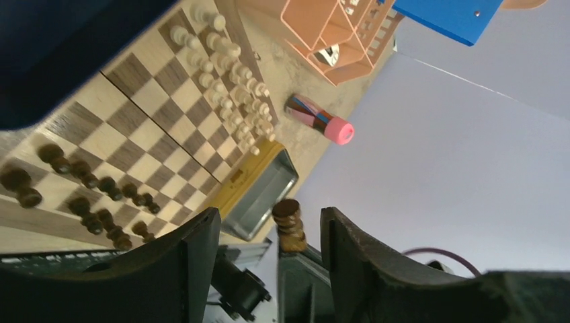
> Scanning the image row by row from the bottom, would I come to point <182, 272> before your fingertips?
yes
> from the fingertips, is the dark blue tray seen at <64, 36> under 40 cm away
yes
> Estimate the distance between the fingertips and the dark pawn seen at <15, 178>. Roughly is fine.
21 cm
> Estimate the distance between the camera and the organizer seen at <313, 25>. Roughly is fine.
34 cm
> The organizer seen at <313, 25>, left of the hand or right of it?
right
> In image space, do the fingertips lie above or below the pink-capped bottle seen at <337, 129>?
below
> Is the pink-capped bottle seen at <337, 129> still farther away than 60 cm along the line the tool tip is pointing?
no
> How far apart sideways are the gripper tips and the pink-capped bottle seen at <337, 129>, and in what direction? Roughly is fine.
right by 9 cm
